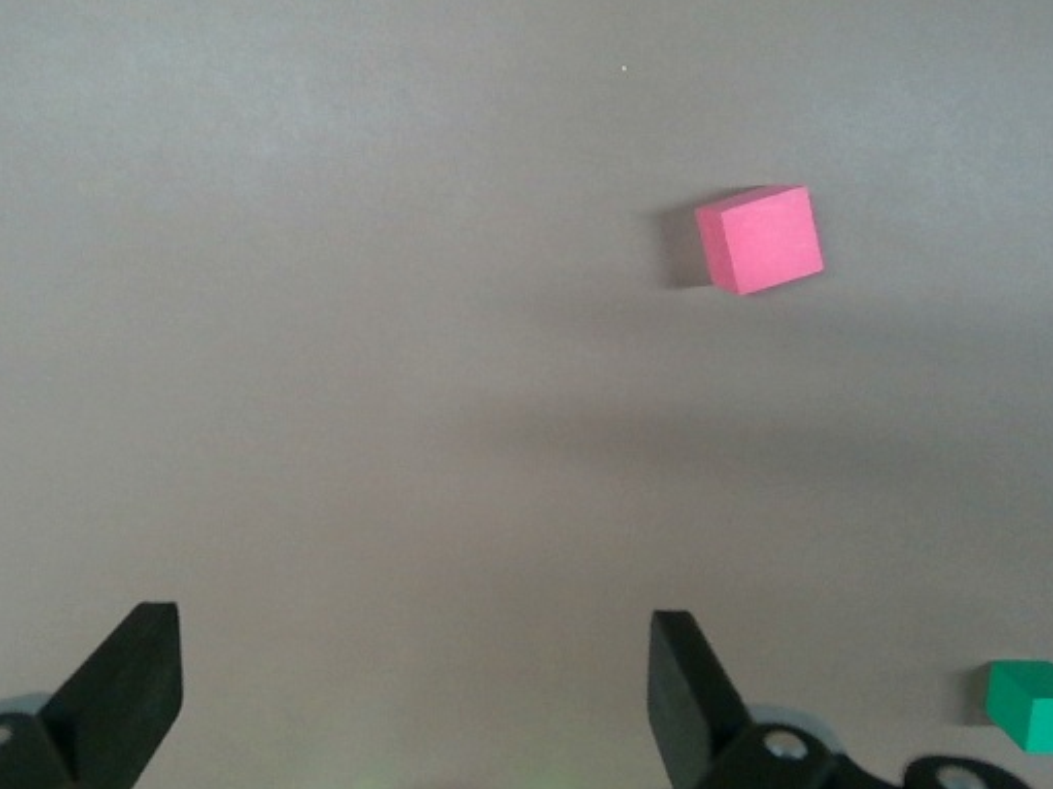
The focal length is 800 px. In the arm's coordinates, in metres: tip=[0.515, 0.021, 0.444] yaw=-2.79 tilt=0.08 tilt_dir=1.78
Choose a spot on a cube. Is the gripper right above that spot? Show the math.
Cube: pixel (759, 231)
Where the gripper would land: (459, 335)
Error right in the picture ≈ 0.203 m
Error up in the picture ≈ 0.076 m
Picture right, in the arm's axes = (cos(yaw), sin(yaw)) = (cos(-2.79), sin(-2.79)) = (-0.939, -0.344)
Picture up, in the arm's axes = (-sin(yaw), cos(yaw)) = (0.344, -0.939)
Move = error right * picture right + error up * picture up = 0.203 * (-0.939, -0.344) + 0.076 * (0.344, -0.939) = (-0.164, -0.141) m
Goal = tip + move = (0.515, 0.021) + (-0.164, -0.141) = (0.351, -0.120) m
Length of the move = sqrt((-0.164)^2 + (-0.141)^2) = 0.216 m
Lined up (within 0.02 m)? 0.216 >= 0.02, so no
